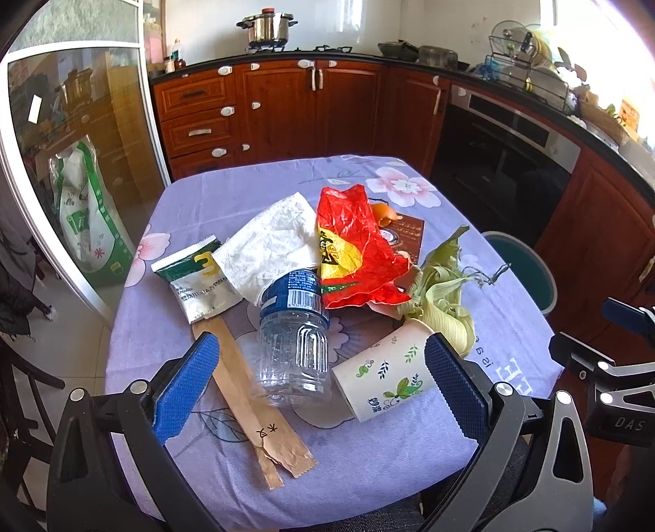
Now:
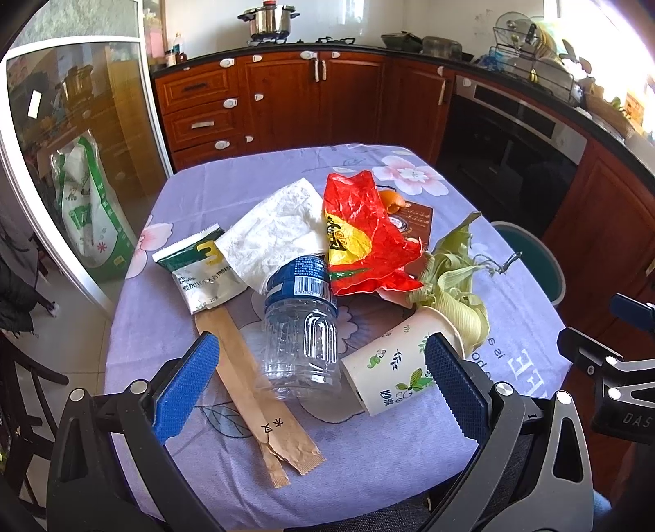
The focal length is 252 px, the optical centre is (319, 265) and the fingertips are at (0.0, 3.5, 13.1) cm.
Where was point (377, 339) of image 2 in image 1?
[366, 349]
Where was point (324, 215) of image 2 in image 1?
[317, 229]
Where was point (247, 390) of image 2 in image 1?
[243, 397]
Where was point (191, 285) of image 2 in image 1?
[189, 295]
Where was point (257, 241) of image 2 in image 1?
[252, 255]
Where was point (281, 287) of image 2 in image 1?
[275, 300]
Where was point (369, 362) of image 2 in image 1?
[358, 372]
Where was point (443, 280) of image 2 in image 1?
[431, 292]
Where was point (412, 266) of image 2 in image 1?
[401, 280]
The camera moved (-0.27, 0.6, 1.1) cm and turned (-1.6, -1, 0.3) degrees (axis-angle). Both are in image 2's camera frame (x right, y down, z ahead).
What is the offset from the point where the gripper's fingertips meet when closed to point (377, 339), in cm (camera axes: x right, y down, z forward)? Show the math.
Same point in image 1: (366, 349)
Lens distortion: small
Corrected for the turn = (366, 349) rotated by (1.6, 1, -0.3) degrees = (371, 341)
Shift in x = 371 - 377 = -6 px, too small to triangulate
Depth by eye ≈ 18.5 cm
Right of the camera ≈ 4.4 cm
Down from the camera ≈ 5.7 cm
Offset = (right, down, depth) - fingertips = (4.4, 5.7, 18.5) - (0.0, 3.5, 13.1) = (4.4, 2.2, 5.4) cm
Between the fingers? no
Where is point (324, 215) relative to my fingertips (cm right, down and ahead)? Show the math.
Same point in image 1: (317, 229)
Lens distortion: small
Corrected for the turn = (317, 229) rotated by (1.6, 1, -0.3) degrees = (321, 222)
Shift in y = 222 - 215 = 7 px, too small to triangulate
Depth by eye ≈ 26.8 cm
Right of the camera ≈ 0.4 cm
Down from the camera ≈ -5.5 cm
Offset = (right, down, depth) - fingertips = (0.4, -5.5, 26.8) - (0.0, 3.5, 13.1) = (0.4, -9.0, 13.7) cm
Between the fingers? no
